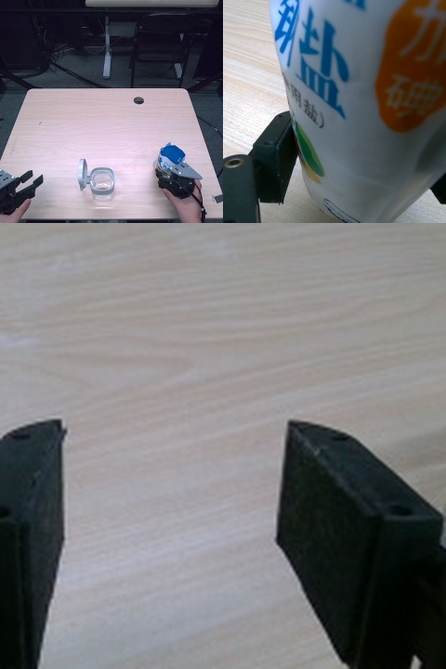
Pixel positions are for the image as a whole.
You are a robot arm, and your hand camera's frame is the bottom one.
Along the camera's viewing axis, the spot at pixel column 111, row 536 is 22 cm out.
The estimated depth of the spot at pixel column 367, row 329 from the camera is 37 cm.
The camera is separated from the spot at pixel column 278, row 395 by 30 cm.
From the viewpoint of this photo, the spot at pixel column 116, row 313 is 31 cm away.
